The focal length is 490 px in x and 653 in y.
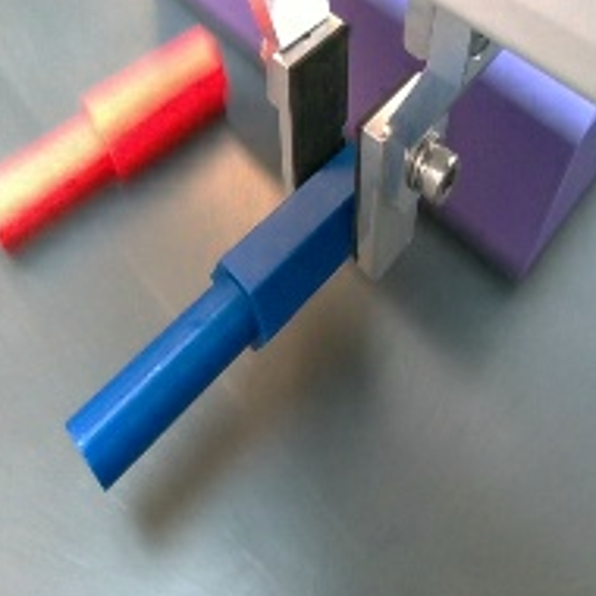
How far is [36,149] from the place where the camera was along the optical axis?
0.687ft

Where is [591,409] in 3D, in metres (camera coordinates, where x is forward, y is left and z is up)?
(0.153, -0.095, -0.027)

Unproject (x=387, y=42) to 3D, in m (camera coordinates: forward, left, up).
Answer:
(0.171, -0.031, 0.067)

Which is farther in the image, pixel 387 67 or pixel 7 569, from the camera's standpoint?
pixel 387 67

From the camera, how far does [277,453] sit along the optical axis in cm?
14.6

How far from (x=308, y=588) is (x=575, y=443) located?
89 millimetres

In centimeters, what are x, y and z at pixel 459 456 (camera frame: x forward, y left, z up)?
(14.5, -4.9, -3.6)

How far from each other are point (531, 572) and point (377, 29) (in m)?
0.139

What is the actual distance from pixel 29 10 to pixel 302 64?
0.633 feet

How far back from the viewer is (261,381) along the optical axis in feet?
0.517

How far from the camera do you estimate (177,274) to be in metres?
0.178

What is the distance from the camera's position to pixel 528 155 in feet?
0.484

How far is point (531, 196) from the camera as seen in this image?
6.01 inches

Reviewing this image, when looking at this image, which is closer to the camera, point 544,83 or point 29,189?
point 544,83

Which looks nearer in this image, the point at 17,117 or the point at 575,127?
the point at 575,127

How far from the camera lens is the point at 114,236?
187 millimetres

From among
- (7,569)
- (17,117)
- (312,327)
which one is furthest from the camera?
(17,117)

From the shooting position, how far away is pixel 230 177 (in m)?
0.202

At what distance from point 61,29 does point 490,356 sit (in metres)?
0.234

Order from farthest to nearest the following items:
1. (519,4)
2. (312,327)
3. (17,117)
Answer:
(17,117), (312,327), (519,4)

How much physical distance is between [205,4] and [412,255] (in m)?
0.148

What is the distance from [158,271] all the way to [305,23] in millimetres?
83

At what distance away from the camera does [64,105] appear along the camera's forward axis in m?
0.223
